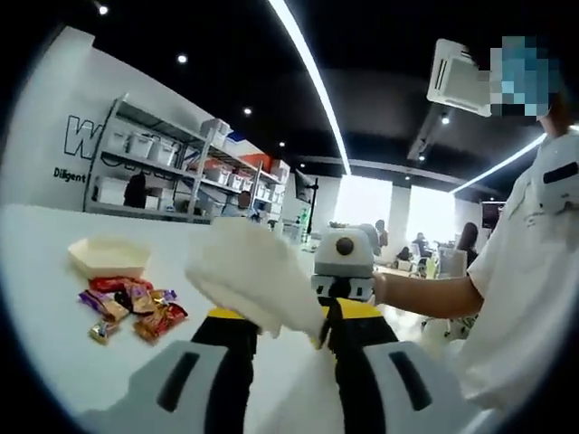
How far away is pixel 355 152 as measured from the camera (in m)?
4.57

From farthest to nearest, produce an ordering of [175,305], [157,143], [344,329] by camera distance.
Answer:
[157,143] → [175,305] → [344,329]

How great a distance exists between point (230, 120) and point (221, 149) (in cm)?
109.2

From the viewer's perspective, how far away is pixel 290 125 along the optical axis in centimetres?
377.1

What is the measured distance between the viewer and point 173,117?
2.22 m

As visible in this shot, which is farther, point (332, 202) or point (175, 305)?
point (332, 202)

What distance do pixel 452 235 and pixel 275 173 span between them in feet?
18.44

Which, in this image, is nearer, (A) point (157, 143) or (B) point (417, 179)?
(A) point (157, 143)

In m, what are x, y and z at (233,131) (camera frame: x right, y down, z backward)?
(-1.177, -1.710, -3.397)

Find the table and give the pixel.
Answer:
(41, 298)

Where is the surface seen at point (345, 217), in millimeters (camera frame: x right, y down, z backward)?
(1445, -7, -5190)

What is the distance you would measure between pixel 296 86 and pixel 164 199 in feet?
8.41

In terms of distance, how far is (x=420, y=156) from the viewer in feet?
11.80

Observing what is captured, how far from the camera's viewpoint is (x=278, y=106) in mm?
3087

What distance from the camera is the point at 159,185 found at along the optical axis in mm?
2323

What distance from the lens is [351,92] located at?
7.956 ft

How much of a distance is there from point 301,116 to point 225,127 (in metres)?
1.51

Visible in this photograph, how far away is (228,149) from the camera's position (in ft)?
9.81
